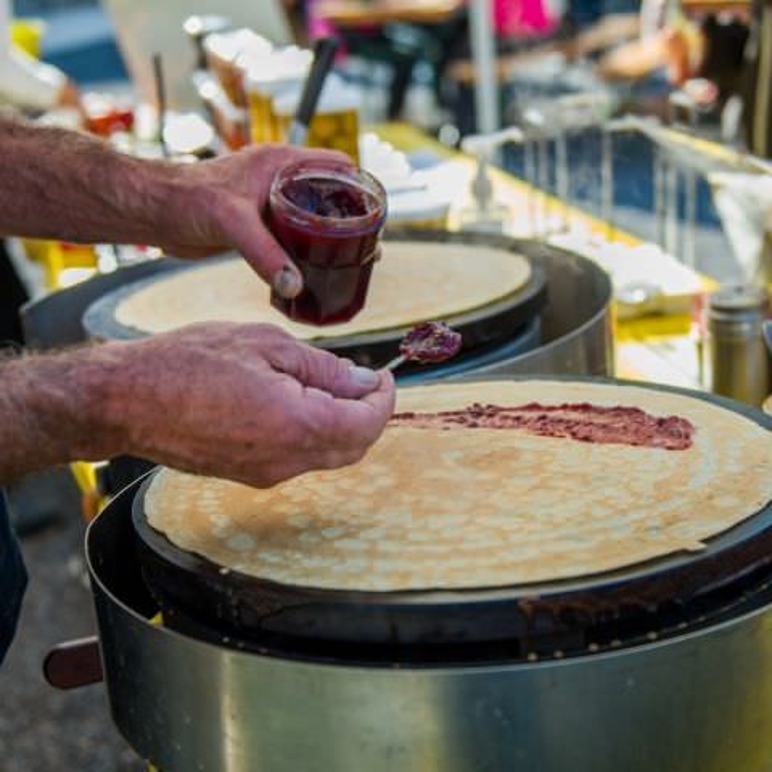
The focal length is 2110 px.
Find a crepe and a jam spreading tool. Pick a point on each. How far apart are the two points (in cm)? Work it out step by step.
Crepe: pixel (386, 303), depth ~ 174.8 cm
Jam spreading tool: pixel (427, 344), depth ~ 140.6 cm
Gap in the image plane ~ 4.9 cm
Depth gap = 174.8 - 140.6 = 34.2 cm
Distance = sqrt(gap in the image plane**2 + depth gap**2) = sqrt(4.9**2 + 34.2**2) = 34.5 cm
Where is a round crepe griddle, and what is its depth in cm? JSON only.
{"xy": [386, 341], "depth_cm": 162.5}
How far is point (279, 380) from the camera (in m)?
1.213
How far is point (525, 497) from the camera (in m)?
1.303
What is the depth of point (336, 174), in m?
1.466
